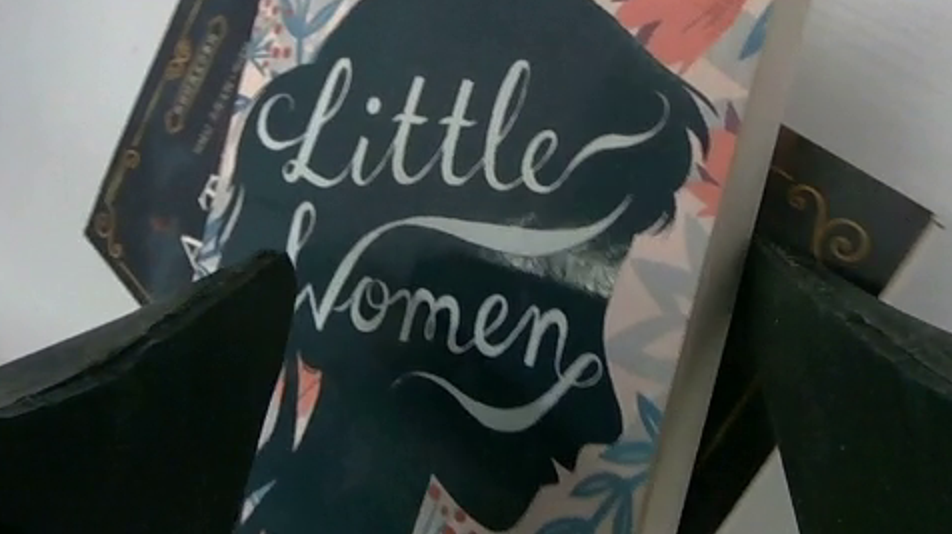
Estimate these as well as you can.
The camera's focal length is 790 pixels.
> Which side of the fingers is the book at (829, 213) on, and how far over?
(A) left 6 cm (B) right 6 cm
(B)
